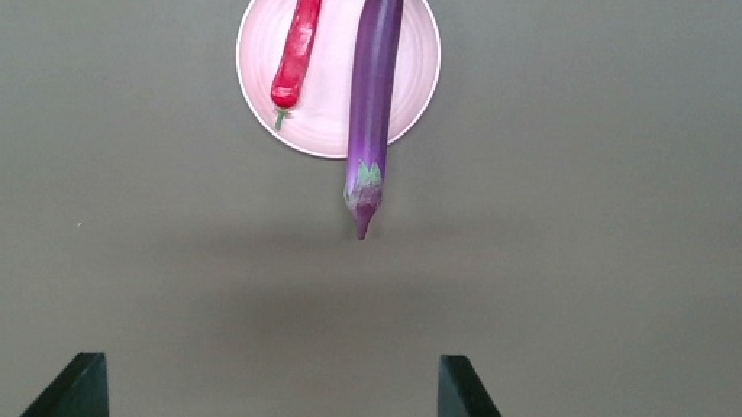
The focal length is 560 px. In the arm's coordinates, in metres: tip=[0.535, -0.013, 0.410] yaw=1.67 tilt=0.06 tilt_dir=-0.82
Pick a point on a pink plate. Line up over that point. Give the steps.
Pink plate: at (313, 128)
Where the gripper would land: (321, 164)
Offset right in the picture: about -0.007 m
Offset up in the picture: about 0.038 m
Picture right, in the arm's axes = (cos(yaw), sin(yaw)) = (cos(1.67), sin(1.67)) = (-0.099, 0.995)
Picture up, in the arm's axes = (-sin(yaw), cos(yaw)) = (-0.995, -0.099)
Move = offset right * picture right + offset up * picture up = -0.007 * (-0.099, 0.995) + 0.038 * (-0.995, -0.099) = (-0.037, -0.011) m
Target = tip + move = (0.535, -0.013) + (-0.037, -0.011) = (0.498, -0.024) m
Length of the move = sqrt((-0.037)^2 + (-0.011)^2) = 0.039 m
Already lined up (within 0.02 m)? 0.039 >= 0.02, so no
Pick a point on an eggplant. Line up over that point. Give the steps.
Eggplant: at (381, 15)
Where the gripper would land: (321, 164)
Offset right in the picture: about 0.058 m
Offset up in the picture: about 0.143 m
Picture right, in the arm's axes = (cos(yaw), sin(yaw)) = (cos(1.67), sin(1.67)) = (-0.099, 0.995)
Picture up, in the arm's axes = (-sin(yaw), cos(yaw)) = (-0.995, -0.099)
Move = offset right * picture right + offset up * picture up = 0.058 * (-0.099, 0.995) + 0.143 * (-0.995, -0.099) = (-0.148, 0.044) m
Target = tip + move = (0.535, -0.013) + (-0.148, 0.044) = (0.387, 0.031) m
Length of the move = sqrt((-0.148)^2 + 0.044^2) = 0.154 m
Already lined up (within 0.02 m)? 0.154 >= 0.02, so no
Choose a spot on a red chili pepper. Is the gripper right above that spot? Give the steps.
Red chili pepper: at (297, 51)
Where the gripper would land: (321, 164)
Offset right in the picture: about -0.021 m
Offset up in the picture: about 0.114 m
Picture right, in the arm's axes = (cos(yaw), sin(yaw)) = (cos(1.67), sin(1.67)) = (-0.099, 0.995)
Picture up, in the arm's axes = (-sin(yaw), cos(yaw)) = (-0.995, -0.099)
Move = offset right * picture right + offset up * picture up = -0.021 * (-0.099, 0.995) + 0.114 * (-0.995, -0.099) = (-0.111, -0.032) m
Target = tip + move = (0.535, -0.013) + (-0.111, -0.032) = (0.424, -0.045) m
Length of the move = sqrt((-0.111)^2 + (-0.032)^2) = 0.116 m
Lined up (within 0.02 m)? 0.116 >= 0.02, so no
